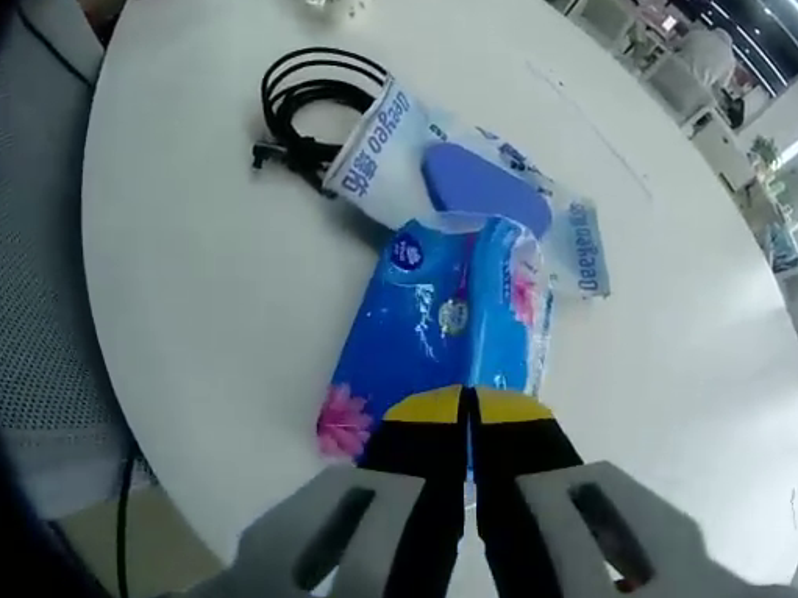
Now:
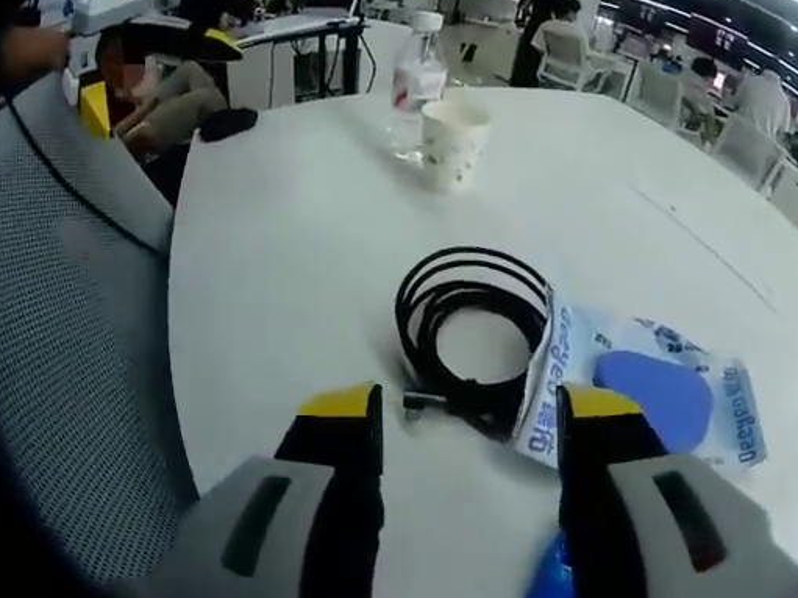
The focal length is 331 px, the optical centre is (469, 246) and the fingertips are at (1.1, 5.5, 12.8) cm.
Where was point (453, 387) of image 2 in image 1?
[295, 145]
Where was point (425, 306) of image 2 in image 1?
[289, 92]
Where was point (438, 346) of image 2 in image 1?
[293, 118]
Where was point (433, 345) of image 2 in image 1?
[289, 117]
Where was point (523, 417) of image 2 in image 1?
[341, 161]
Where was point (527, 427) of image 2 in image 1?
[343, 168]
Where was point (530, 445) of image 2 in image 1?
[343, 183]
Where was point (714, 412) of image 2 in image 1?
[552, 231]
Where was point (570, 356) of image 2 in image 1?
[398, 129]
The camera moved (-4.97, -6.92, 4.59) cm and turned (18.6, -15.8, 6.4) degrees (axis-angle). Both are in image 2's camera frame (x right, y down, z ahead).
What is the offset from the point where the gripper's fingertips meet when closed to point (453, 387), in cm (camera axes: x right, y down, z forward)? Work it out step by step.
Match in image 1: (295, 145)
Lens distortion: too large to triangulate
Estimated depth ≈ 17.1 cm
Right of the camera ≈ -0.9 cm
Down from the camera ≈ 7.9 cm
Offset = (right, down, depth) - fingertips = (-0.9, 7.9, 17.1) - (1.1, 5.5, 12.8) = (-2.0, 2.4, 4.3) cm
Between the fingers? no
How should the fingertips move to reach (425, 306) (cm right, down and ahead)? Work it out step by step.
Match in image 1: (289, 92)
Lens distortion: too large to triangulate
Estimated depth ≈ 22.0 cm
Right of the camera = (x - centre x) · depth / focal length = (425 - 469) · 22.0 / 331 = -2.9 cm
Down from the camera = (y - centre y) · depth / focal length = (306 - 246) · 22.0 / 331 = 4.0 cm
Offset = (right, down, depth) - fingertips = (-2.9, 4.0, 22.0) - (1.1, 5.5, 12.8) = (-4.0, -1.5, 9.2) cm
Between the fingers? no
